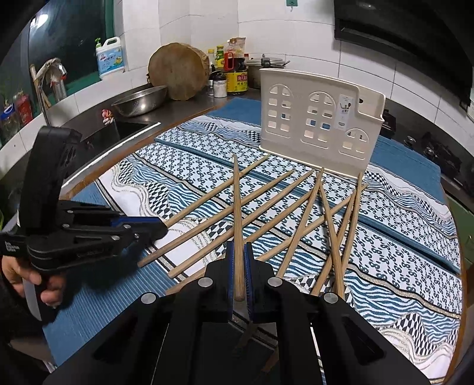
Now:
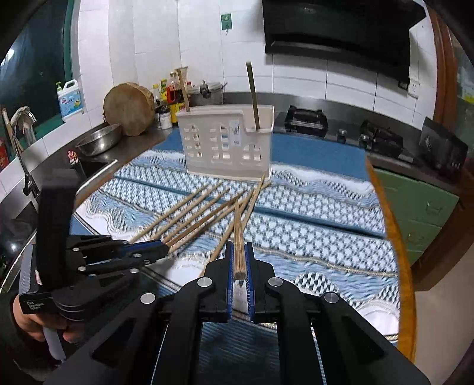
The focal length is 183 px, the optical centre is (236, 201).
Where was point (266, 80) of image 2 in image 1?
[332, 66]
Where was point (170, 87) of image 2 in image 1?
[228, 53]
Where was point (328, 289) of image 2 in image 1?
[419, 332]
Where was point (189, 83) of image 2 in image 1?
[246, 55]
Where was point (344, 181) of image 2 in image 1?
[428, 200]
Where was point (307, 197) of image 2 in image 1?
[404, 213]
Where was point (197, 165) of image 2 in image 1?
[278, 141]
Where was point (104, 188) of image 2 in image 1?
[141, 153]
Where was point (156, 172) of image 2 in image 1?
[216, 142]
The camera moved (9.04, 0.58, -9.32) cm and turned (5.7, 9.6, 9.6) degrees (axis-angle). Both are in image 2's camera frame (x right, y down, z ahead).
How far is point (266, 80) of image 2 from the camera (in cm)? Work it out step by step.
In image 1: (332, 66)
Lens distortion: too large to triangulate
Estimated depth ≈ 93.5 cm
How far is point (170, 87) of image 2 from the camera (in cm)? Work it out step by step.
In image 1: (228, 53)
Lens distortion: too large to triangulate
Estimated depth ≈ 75.3 cm
